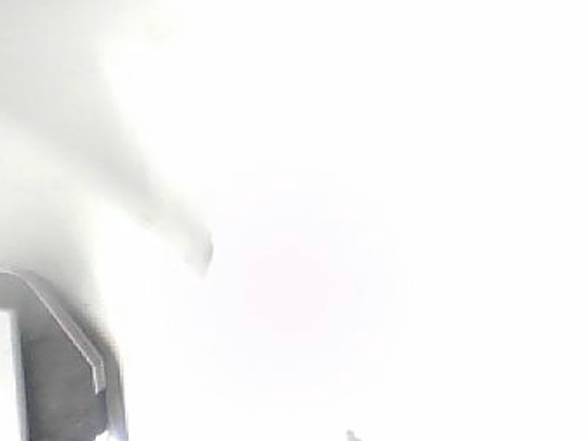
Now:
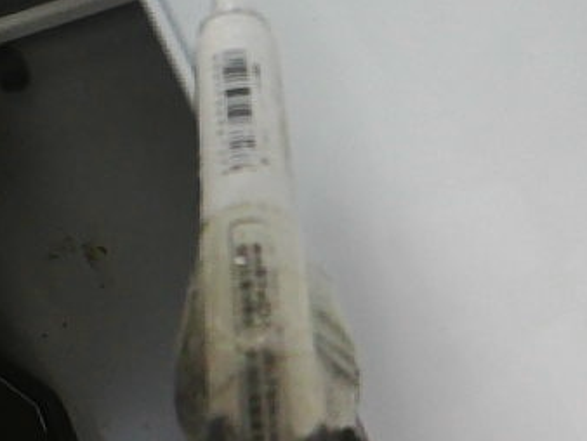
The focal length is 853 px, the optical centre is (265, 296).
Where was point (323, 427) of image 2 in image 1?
moved
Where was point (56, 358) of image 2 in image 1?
[125, 321]
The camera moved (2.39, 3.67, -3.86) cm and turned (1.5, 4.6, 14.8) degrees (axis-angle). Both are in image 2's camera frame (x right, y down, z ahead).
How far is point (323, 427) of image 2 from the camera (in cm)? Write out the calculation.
Same point in image 1: it moved, so can't triangulate
Depth by eye ≈ 11.4 cm
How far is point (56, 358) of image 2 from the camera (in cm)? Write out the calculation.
Same point in image 1: (125, 321)
Lens distortion: small
With the camera's turn undone = (125, 321) rotated by (-1.5, -4.6, -14.8) degrees = (68, 388)
Parallax in y = 388 - 358 = 30 px
Pixels from centre = 388 - 296 = 92 px
Depth = (focal length · move down - pixels from centre · move ahead) / parallax = (853 · 3.67 - 92 · (-3.86)) / 30 = (3130.51 - (-355.12)) / 30 = 3485.63 / 30 = 116.2 cm
